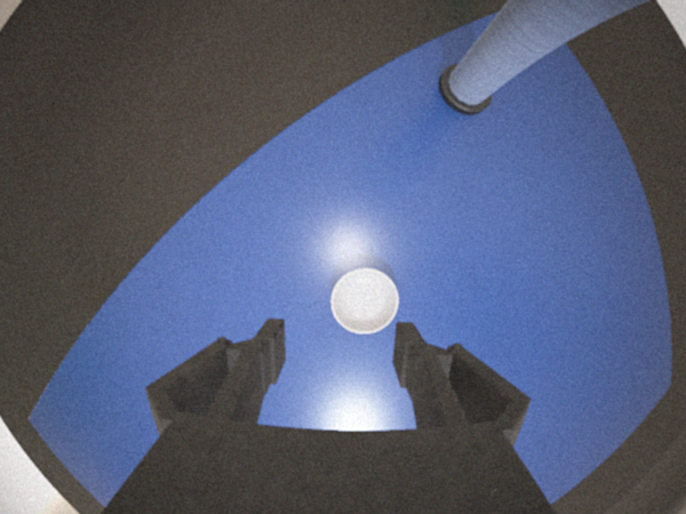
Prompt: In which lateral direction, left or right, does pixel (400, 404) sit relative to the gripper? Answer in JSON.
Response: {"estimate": "right"}

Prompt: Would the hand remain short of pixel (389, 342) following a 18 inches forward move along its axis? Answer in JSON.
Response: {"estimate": false}

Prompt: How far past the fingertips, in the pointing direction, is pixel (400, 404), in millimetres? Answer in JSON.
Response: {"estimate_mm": 279}

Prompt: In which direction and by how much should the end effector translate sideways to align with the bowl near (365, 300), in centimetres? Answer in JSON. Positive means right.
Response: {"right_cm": 3.6}

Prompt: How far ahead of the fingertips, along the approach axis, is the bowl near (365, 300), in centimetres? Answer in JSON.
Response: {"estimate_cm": 27.8}

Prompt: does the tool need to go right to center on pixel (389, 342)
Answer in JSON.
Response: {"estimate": true}

